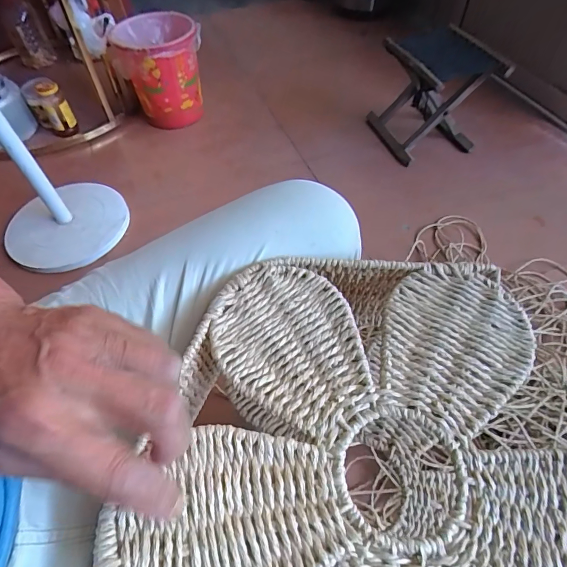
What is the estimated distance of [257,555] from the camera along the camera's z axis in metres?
0.23

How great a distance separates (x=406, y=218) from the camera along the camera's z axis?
1.36m

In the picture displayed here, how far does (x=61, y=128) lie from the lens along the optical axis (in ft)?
4.08

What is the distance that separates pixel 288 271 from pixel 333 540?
7.47 inches

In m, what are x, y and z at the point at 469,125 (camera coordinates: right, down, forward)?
(0.592, -0.504, 1.237)

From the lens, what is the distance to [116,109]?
1.25 metres

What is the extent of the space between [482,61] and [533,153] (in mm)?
408

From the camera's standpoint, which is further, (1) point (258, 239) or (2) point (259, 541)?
(1) point (258, 239)

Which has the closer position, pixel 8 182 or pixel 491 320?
pixel 491 320

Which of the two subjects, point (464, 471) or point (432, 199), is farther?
point (432, 199)

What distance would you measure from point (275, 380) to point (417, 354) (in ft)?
0.36

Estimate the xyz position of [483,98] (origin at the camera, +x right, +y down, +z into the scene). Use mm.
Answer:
(618, -572, 1202)

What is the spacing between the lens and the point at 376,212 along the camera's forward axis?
143.5 centimetres

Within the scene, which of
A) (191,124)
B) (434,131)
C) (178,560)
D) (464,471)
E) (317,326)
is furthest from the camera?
(191,124)

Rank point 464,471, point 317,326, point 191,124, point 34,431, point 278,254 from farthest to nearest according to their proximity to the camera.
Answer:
1. point 191,124
2. point 278,254
3. point 317,326
4. point 464,471
5. point 34,431

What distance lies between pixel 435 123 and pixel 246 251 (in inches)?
39.58

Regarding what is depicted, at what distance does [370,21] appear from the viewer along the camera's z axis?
167.3cm

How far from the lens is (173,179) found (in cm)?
116.9

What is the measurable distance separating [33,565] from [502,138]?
1.45 meters

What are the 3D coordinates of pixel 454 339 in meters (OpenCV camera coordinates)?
(0.133, 0.044, 0.302)

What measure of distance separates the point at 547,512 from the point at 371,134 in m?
1.19

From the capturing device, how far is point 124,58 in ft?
3.57

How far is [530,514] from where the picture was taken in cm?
24.2
